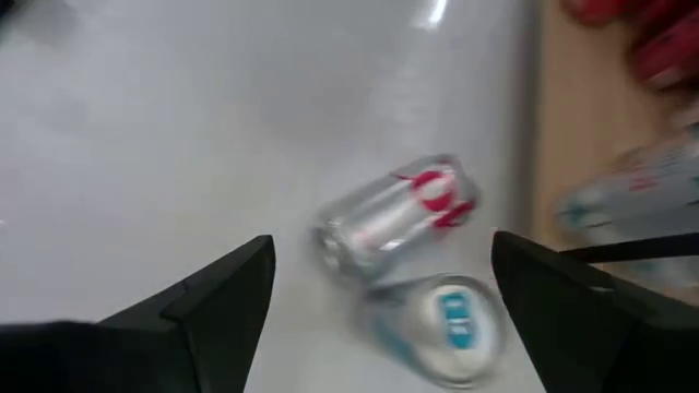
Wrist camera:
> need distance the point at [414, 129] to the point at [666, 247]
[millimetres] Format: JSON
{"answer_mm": 212}
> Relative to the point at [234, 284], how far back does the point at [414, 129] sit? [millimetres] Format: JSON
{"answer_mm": 269}
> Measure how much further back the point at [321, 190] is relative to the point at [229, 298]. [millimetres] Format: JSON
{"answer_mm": 237}
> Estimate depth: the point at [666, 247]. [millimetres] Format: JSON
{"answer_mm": 178}
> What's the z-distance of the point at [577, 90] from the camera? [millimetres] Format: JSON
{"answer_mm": 331}
